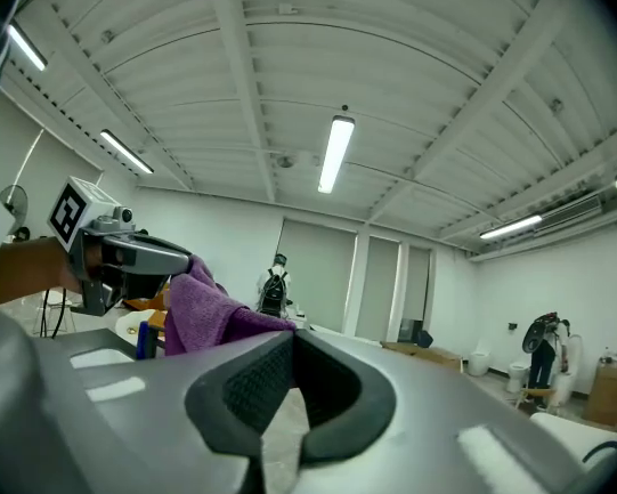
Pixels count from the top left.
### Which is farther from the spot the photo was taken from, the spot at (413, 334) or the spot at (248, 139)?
spot at (413, 334)

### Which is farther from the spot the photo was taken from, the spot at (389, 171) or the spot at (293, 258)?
spot at (293, 258)

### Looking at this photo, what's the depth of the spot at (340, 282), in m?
3.49

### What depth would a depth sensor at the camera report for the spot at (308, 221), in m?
3.59

